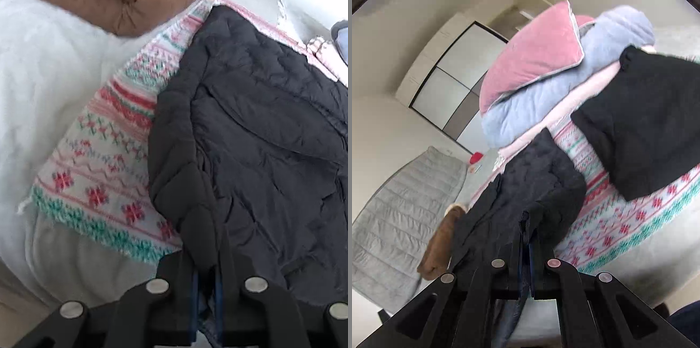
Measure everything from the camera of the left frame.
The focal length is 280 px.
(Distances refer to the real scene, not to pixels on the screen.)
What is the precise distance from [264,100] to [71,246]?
222 mm

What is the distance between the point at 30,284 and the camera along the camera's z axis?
15.3 centimetres

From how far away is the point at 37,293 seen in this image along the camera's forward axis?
0.15 metres

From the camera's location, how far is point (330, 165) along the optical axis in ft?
0.82

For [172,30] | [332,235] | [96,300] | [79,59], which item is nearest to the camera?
[96,300]

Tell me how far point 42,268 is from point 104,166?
90 mm

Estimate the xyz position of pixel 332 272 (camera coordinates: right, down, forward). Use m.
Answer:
(0.121, 0.079, 0.179)

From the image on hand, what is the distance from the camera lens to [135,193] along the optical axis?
8.07 inches

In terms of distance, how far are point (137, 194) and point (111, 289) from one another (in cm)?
7.3

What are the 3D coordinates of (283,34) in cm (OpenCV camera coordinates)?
(31.4, -41.6, 69.3)

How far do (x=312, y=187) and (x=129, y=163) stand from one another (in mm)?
158

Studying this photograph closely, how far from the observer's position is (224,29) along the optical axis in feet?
1.05

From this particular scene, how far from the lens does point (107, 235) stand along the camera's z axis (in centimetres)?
18.1

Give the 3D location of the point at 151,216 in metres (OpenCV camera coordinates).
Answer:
(-0.017, 0.031, 0.200)

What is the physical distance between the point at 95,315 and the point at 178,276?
0.03m

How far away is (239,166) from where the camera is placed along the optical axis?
0.20 meters

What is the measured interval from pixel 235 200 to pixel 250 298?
11.4 cm

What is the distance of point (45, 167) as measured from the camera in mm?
188

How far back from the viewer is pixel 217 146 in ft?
0.66

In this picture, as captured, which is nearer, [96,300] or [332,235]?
[96,300]

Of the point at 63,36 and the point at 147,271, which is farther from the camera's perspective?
the point at 63,36

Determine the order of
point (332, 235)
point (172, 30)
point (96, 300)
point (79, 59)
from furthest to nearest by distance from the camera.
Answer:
1. point (172, 30)
2. point (79, 59)
3. point (332, 235)
4. point (96, 300)

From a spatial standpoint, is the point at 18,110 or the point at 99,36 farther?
the point at 99,36
